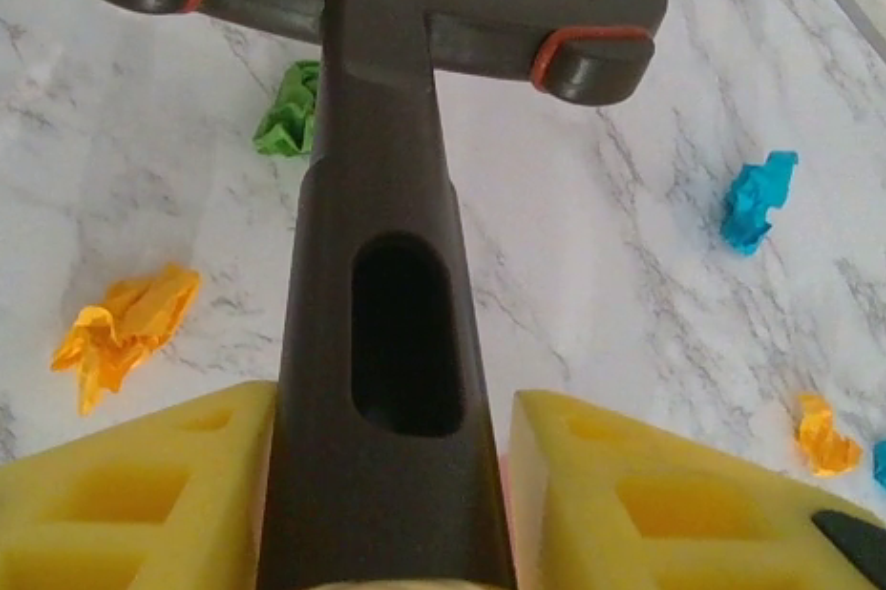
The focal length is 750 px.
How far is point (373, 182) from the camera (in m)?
0.10
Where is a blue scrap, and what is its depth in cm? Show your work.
Position in the image: (760, 188)
Edges: (730, 245), (781, 151)
Size in the image = √((781 - 730)² + (245 - 151)²) = 107 px
Real size ≈ 5.7 cm
Distance from the camera = focal length · real size / size in the image = 750 · 5.7 / 107 = 40.0 cm
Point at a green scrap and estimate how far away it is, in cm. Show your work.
Position in the image: (285, 130)
Edges: (282, 155), (290, 68)
Size in the image = √((290 - 282)² + (155 - 68)²) = 87 px
Real size ≈ 3.5 cm
Distance from the camera = focal length · real size / size in the image = 750 · 3.5 / 87 = 30.2 cm
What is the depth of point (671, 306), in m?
0.39
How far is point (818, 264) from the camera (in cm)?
45.1
